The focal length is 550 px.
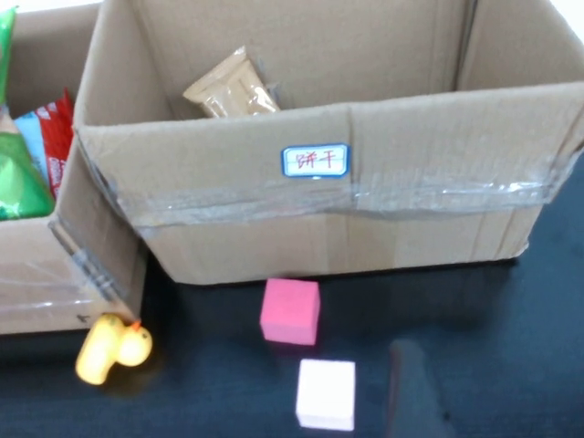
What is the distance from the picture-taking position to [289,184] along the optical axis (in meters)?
0.348

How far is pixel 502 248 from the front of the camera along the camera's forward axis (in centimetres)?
42.9

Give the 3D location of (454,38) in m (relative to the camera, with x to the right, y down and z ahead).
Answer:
(0.137, -0.160, 0.465)

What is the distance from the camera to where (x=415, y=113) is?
0.302 meters

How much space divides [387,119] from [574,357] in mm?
235

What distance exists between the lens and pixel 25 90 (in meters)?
0.492

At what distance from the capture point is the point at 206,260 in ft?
1.395

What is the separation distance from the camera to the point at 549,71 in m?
0.349

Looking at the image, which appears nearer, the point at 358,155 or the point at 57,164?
the point at 358,155

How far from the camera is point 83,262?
1.187ft

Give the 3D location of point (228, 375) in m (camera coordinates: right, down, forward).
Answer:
(-0.046, 0.108, 0.415)

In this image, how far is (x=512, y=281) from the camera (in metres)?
0.440

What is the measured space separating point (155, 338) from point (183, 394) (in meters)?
0.053

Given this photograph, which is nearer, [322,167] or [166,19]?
[322,167]

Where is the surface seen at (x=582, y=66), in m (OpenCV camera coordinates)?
(0.165, -0.093, 0.315)

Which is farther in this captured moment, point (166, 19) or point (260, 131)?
point (166, 19)

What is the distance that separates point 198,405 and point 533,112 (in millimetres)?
293

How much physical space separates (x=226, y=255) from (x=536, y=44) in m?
0.256

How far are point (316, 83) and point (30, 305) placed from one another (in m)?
0.295

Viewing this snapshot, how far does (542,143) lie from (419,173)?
0.071 metres

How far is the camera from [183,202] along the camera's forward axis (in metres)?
0.362
